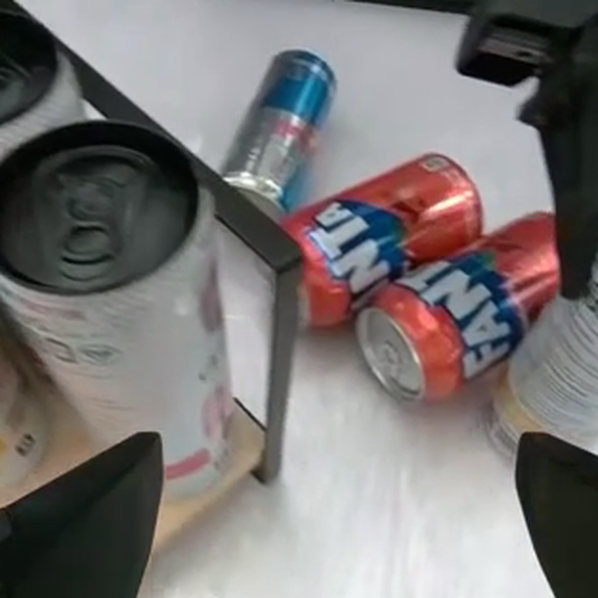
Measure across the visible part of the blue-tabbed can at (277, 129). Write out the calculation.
True span ≈ 4.7 cm
Endpoints: (245, 119), (315, 142)
Span in the image = √((315 - 245)² + (142 - 119)²) = 74 px
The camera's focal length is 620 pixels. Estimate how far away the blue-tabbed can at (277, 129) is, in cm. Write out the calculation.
Depth = focal length × true span / span in the image = 620 × 4.7 / 74 = 39.4 cm
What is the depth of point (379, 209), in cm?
33.5
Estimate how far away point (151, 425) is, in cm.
19.2
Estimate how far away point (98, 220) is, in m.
0.144
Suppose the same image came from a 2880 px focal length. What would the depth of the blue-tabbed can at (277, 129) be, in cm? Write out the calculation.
Depth = focal length × true span / span in the image = 2880 × 4.7 / 74 = 182.9 cm
